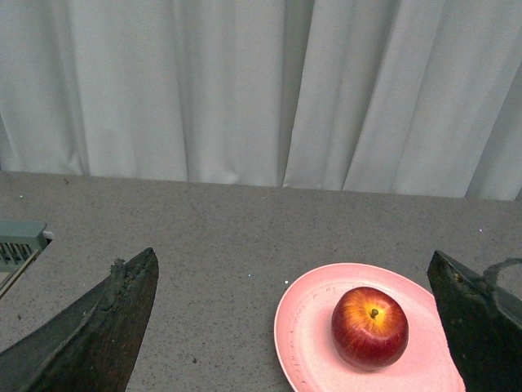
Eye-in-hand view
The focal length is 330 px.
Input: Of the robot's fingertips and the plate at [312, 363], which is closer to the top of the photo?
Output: The robot's fingertips.
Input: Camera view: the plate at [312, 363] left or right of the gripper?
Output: Right.
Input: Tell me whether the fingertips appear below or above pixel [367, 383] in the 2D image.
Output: Above.
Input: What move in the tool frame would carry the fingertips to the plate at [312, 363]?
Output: Right: 49 mm; down: 273 mm; forward: 144 mm.
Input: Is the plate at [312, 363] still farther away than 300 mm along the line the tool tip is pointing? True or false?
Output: false
